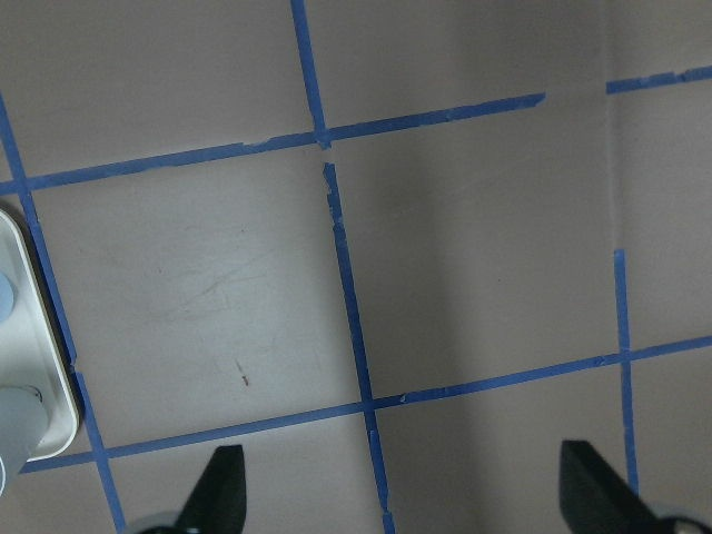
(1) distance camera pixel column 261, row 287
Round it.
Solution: approx. 44 cm
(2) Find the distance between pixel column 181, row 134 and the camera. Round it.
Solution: approx. 41 cm
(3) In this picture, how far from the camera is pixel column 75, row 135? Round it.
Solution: approx. 40 cm
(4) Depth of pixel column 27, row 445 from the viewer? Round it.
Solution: approx. 40 cm
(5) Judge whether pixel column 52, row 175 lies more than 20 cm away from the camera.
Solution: yes
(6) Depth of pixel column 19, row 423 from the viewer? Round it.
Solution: approx. 40 cm
